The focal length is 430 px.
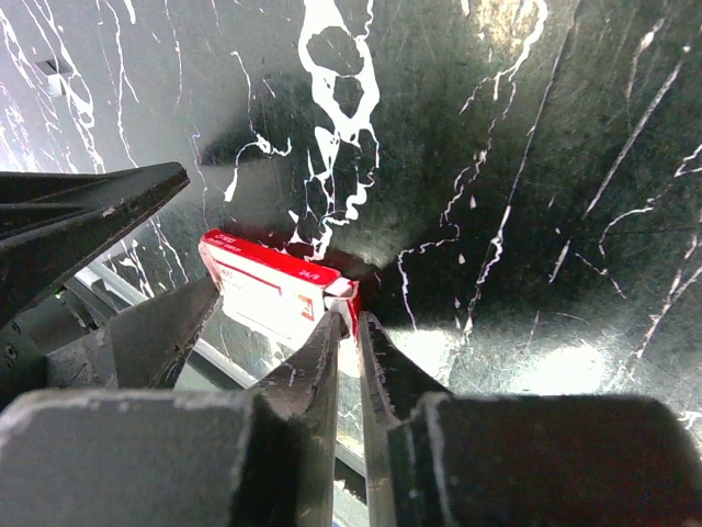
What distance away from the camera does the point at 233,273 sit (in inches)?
6.81

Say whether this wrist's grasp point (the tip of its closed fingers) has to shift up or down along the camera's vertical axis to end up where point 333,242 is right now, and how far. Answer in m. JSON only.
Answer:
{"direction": "up", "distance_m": 0.028}

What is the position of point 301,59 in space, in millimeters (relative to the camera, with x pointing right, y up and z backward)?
(-14, 55, -114)

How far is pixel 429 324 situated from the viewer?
5.32 inches

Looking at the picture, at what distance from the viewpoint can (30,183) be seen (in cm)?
14.2

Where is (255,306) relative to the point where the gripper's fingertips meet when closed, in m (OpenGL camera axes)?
(-0.039, 0.004, -0.027)

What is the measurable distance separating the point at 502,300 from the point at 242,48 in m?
0.102

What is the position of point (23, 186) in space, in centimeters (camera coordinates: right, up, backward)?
(-11.1, 2.7, -14.1)

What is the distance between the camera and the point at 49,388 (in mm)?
162

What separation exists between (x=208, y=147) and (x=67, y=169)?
15.6cm

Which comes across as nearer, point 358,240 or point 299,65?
point 299,65

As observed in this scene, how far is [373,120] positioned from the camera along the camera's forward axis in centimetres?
11.0

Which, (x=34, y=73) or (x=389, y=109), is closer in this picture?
(x=389, y=109)

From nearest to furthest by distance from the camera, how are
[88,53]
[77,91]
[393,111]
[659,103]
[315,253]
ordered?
[659,103], [393,111], [315,253], [88,53], [77,91]

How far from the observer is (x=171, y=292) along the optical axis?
0.624ft

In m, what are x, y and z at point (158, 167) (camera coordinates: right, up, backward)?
(-0.073, 0.037, -0.157)

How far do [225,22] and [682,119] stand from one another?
116mm

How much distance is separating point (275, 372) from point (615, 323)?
7.8 centimetres

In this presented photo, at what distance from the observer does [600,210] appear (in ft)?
0.287

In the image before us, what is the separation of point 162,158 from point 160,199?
43mm

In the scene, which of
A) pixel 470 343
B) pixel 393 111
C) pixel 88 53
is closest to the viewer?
pixel 393 111

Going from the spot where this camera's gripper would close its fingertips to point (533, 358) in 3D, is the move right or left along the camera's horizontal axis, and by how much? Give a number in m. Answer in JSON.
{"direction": "right", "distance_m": 0.051}

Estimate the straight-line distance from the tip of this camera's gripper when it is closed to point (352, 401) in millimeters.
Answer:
57

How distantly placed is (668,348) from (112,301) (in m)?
0.362

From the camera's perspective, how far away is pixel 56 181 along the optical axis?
5.75 inches

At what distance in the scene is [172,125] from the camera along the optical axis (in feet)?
0.545
